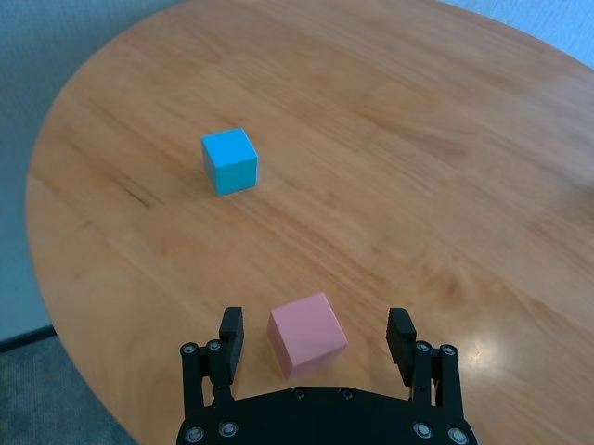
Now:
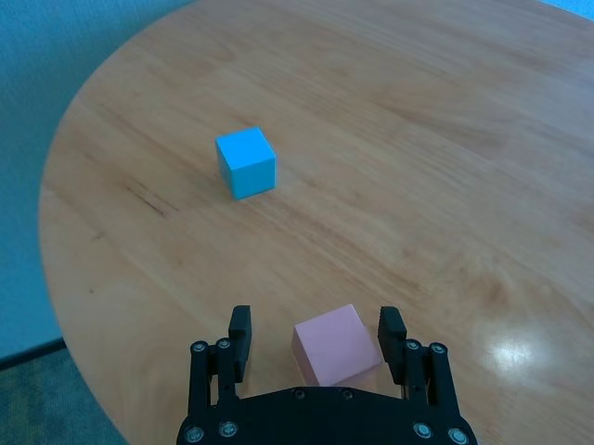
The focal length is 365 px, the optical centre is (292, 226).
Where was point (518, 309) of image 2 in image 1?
[472, 302]
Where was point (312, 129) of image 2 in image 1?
[293, 132]
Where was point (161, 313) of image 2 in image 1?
[146, 299]
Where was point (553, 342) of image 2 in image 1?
[500, 332]
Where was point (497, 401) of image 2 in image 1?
hidden
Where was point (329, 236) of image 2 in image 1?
[305, 233]
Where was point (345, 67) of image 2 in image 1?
[326, 75]
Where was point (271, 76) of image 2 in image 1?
[255, 80]
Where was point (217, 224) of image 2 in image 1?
[200, 218]
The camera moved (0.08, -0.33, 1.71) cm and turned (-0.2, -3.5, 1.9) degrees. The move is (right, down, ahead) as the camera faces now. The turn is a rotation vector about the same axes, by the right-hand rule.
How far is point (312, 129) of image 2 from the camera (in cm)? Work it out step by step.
Same point in image 1: (293, 132)
Lens distortion: small
Without the rotation = (293, 132) rotated by (0.2, 3.5, -1.9) degrees = (312, 130)
Shift in y = 130 - 129 = 1 px, too small to triangulate
Depth by eye ≈ 28.8 cm
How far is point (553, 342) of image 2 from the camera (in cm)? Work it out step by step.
Same point in image 1: (500, 332)
Lens distortion: small
Without the rotation = (500, 332) rotated by (0.2, 3.5, -1.9) degrees = (534, 327)
Shift in x = 534 - 553 = -19 px
Pixels from centre = 534 - 292 = 242 px
Depth = (focal length · move right - pixels from centre · move ahead) / shift = (365 · 0.08 - 242 · 1.71) / (-19) = (29.2 - 413.82) / (-19) = -384.62 / (-19) = 20.2 cm
